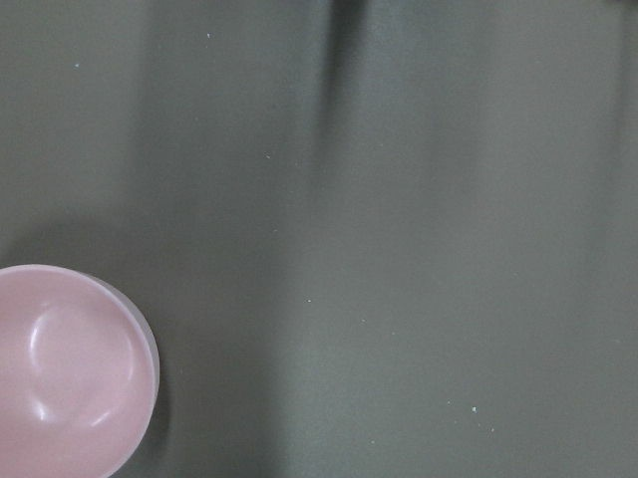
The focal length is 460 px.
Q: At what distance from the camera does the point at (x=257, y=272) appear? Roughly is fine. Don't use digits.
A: Thirty-one centimetres
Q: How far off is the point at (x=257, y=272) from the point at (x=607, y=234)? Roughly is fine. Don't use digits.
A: Twenty-four centimetres
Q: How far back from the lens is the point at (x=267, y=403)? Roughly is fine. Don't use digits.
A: Thirty-two centimetres
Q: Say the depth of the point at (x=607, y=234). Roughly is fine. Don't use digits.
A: Thirty-two centimetres
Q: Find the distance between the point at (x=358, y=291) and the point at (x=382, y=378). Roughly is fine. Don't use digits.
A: Six centimetres
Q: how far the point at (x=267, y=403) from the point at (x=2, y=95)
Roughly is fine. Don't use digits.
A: Twenty-eight centimetres
